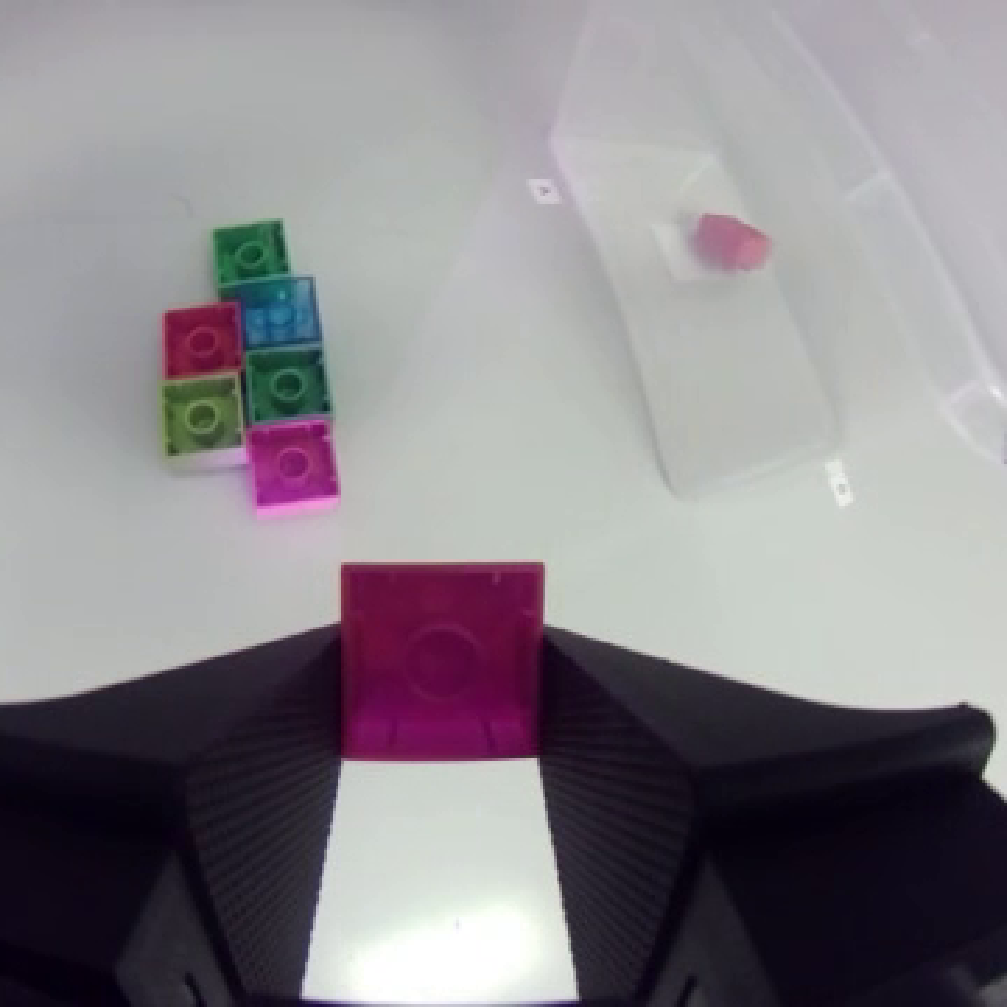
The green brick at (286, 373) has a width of 3.3 cm.
